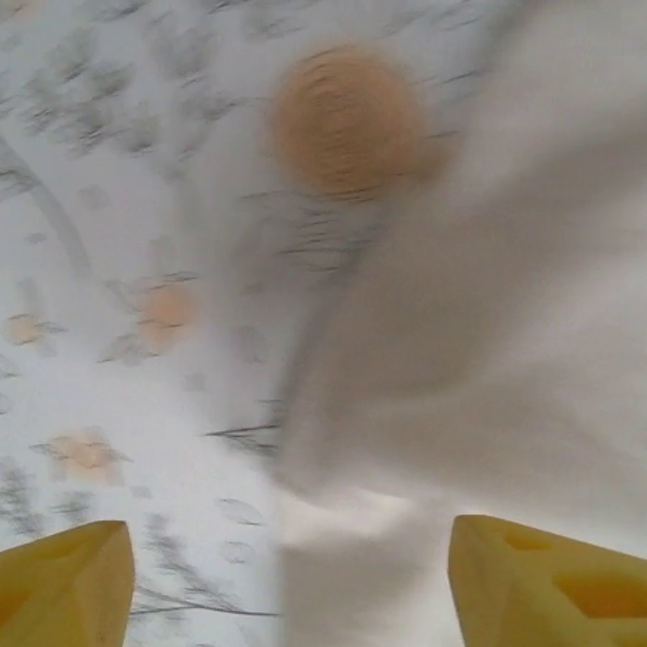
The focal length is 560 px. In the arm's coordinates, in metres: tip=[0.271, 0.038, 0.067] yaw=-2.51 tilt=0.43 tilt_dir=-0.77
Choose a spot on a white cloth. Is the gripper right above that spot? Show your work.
White cloth: at (521, 361)
Where the gripper would land: (305, 461)
Error right in the image ≈ 0.054 m
Error up in the image ≈ 0.027 m
Image right, in the arm's axes = (cos(yaw), sin(yaw)) = (cos(-2.51), sin(-2.51)) = (-0.807, -0.590)
Image up, in the arm's axes = (-sin(yaw), cos(yaw)) = (0.590, -0.807)
Move = error right × image right + error up × image up = 0.054 × (-0.807, -0.590) + 0.027 × (0.590, -0.807) = (-0.028, -0.054) m
Goal = tip + move = (0.271, 0.038) + (-0.028, -0.054) = (0.243, -0.016) m
Length of the move = √((-0.028)² + (-0.054)²) = 0.061 m
Lined up (within 0.02 m)? 0.061 ≥ 0.02, so no
